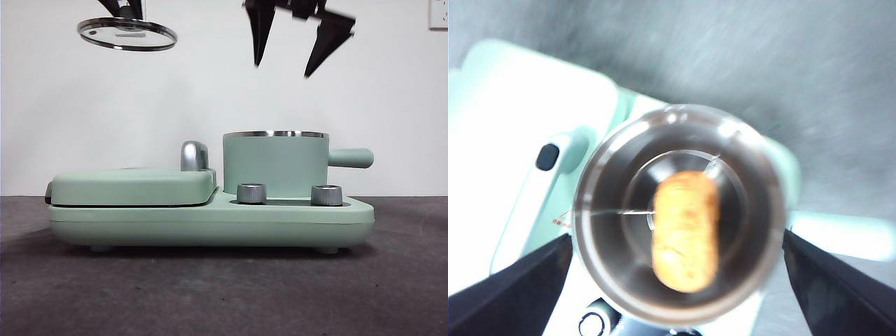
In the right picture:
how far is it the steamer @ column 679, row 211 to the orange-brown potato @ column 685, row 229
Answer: Estimated: 1.4 cm.
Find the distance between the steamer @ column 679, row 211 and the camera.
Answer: Somewhere near 21.9 cm.
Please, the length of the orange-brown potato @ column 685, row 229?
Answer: Around 8.5 cm, longest side.
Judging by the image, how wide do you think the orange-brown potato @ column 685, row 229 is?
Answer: Something like 4.5 cm.
